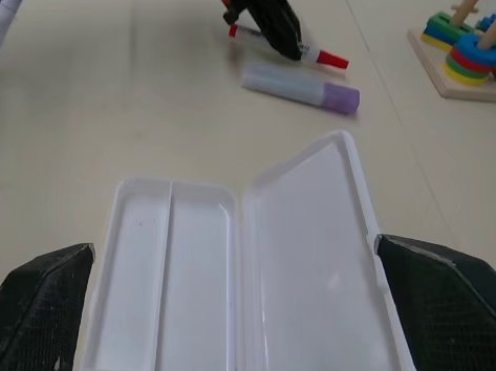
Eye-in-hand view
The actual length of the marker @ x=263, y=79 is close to 0.12 m.
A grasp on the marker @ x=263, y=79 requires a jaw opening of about 0.03 m.
